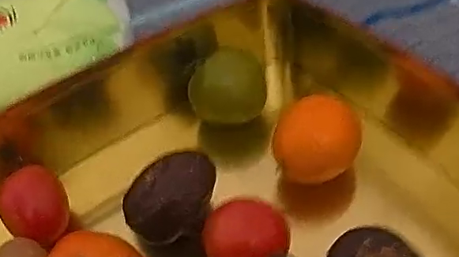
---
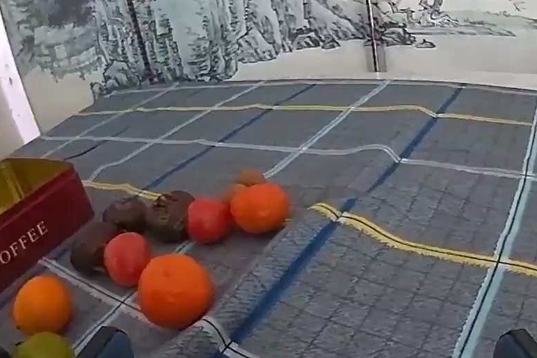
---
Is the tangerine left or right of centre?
left
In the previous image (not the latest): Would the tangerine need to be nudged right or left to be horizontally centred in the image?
left
